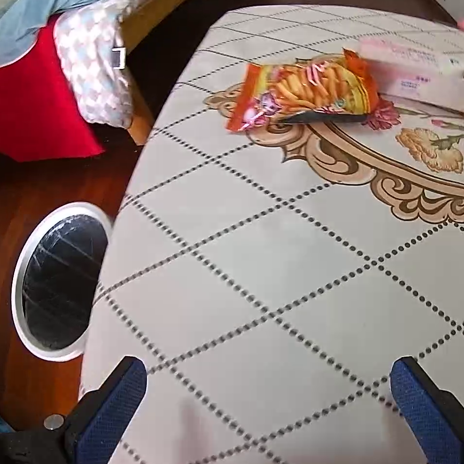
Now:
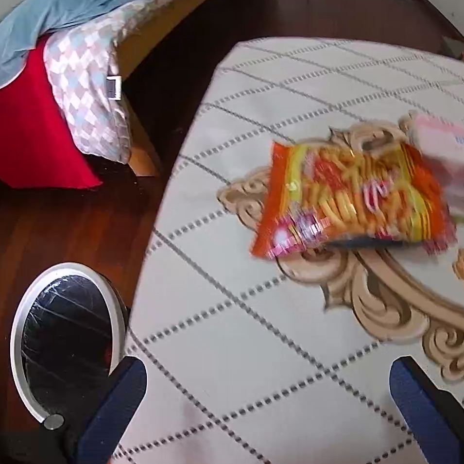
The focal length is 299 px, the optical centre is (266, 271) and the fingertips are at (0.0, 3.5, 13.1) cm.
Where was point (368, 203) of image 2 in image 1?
[310, 78]
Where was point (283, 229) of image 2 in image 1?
[250, 108]
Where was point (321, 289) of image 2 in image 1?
[281, 148]
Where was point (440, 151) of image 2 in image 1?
[377, 56]
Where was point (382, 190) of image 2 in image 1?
[320, 68]
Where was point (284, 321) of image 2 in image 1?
[250, 170]
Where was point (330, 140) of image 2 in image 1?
[295, 64]
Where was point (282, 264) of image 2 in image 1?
[251, 135]
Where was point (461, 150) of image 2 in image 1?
[395, 56]
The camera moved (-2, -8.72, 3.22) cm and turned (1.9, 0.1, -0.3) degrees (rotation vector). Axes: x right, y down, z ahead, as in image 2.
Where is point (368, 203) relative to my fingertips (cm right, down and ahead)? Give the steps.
Match in image 1: (310, 78)
Lens distortion: too large to triangulate
Depth by eye ≈ 14.2 cm
Right of the camera ≈ 5.2 cm
Down from the camera ≈ -3.4 cm
Offset = (right, down, depth) − fingertips = (5.2, -3.4, 14.2) − (0.0, 3.5, 13.1) = (5.2, -6.9, 1.1) cm
Between the fingers? no
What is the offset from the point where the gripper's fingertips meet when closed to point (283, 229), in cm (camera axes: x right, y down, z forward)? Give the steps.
Match in image 1: (250, 108)
Lens distortion: too large to triangulate
Depth by eye ≈ 16.6 cm
Right of the camera = (x − centre x) × depth / focal length = (283 − 266) × 16.6 / 299 = 0.9 cm
Down from the camera = (y − centre y) × depth / focal length = (229 − 271) × 16.6 / 299 = -2.3 cm
Offset = (right, down, depth) − fingertips = (0.9, -2.3, 16.6) − (0.0, 3.5, 13.1) = (0.9, -5.8, 3.5) cm
Between the fingers? no
